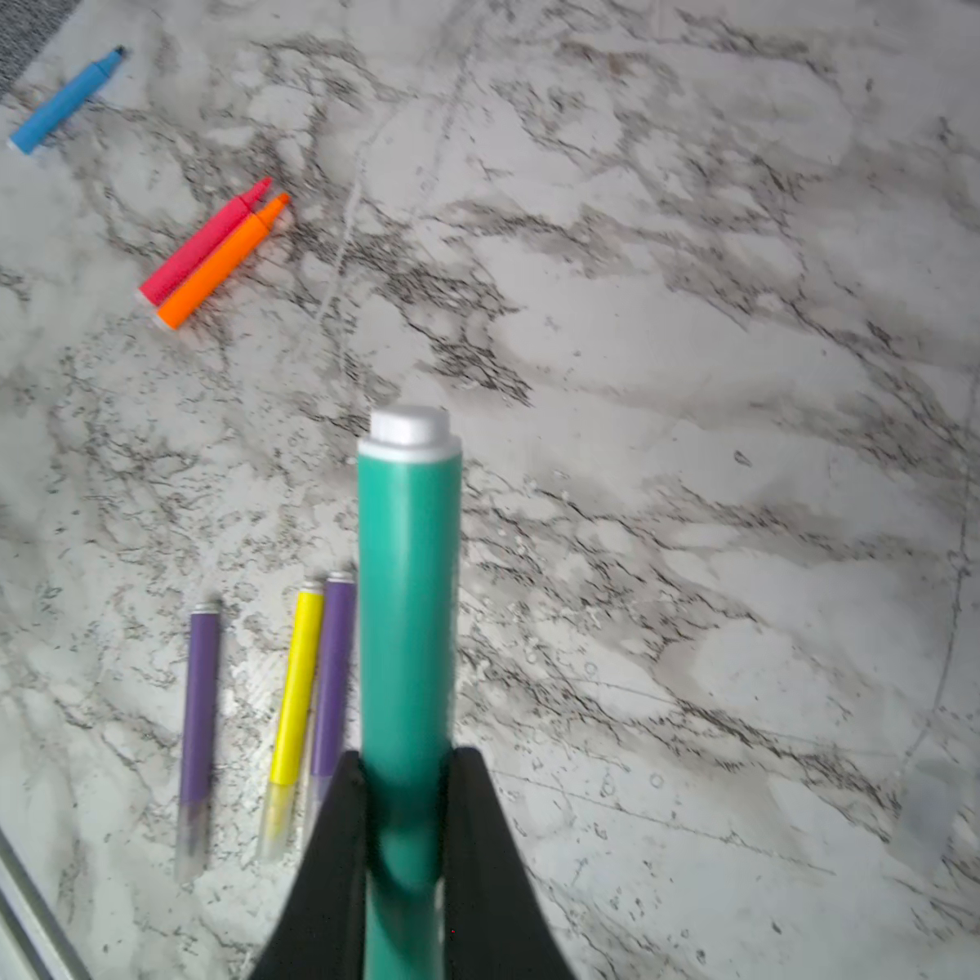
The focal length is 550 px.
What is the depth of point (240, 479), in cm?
34.8
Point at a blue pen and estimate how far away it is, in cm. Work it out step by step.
Position in the image: (64, 104)
Edges: (16, 147), (123, 47)
Span in pixels = √((123 - 16)² + (147 - 47)²) = 146 px
Real span ≈ 11.9 cm
Distance = focal length × real span / span in pixels = 550 × 11.9 / 146 = 44.8 cm
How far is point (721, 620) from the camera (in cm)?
26.8
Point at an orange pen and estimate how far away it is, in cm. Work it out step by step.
Position in the image: (249, 233)
Edges: (163, 322), (287, 194)
Span in pixels = √((287 - 163)² + (322 - 194)²) = 178 px
Real span ≈ 11.9 cm
Distance = focal length × real span / span in pixels = 550 × 11.9 / 178 = 36.8 cm
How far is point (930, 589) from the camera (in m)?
0.251
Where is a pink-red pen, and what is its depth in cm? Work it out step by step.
Position in the image: (189, 256)
Edges: (147, 299), (267, 178)
Span in pixels = √((267 - 147)² + (299 - 178)²) = 170 px
Real span ≈ 11.6 cm
Distance = focal length × real span / span in pixels = 550 × 11.6 / 170 = 37.5 cm
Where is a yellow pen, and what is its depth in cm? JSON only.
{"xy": [309, 600], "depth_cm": 30.5}
